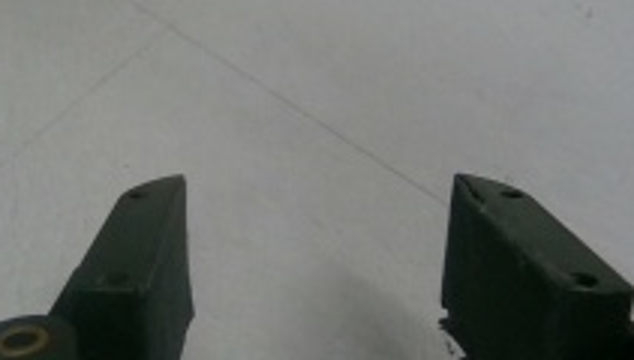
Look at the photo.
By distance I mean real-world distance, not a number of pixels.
- Q: distance between point [380, 10] and point [368, 268]?
- Roughly 2.9 inches.
- Tell me the distance from the camera to point [136, 40].
- About 6.6 inches from the camera.
- Which is the more distant of point [1, 277] and point [467, 109]?
- Point [467, 109] is the farther one.
- What's the distance from my viewpoint to point [229, 205]?
- Point [229, 205] sits about 5.6 inches away.
- Depth estimate for point [368, 268], please.
- I'd estimate 5.4 inches.
- Point [380, 10] — depth?
- About 6.9 inches.
